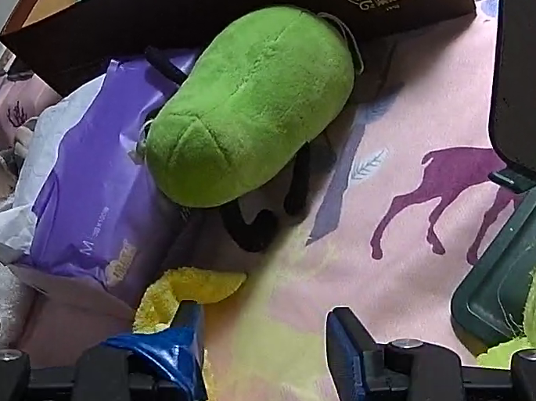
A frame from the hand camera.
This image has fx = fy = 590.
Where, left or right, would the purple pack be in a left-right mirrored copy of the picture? right
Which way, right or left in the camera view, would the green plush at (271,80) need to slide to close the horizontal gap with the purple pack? left
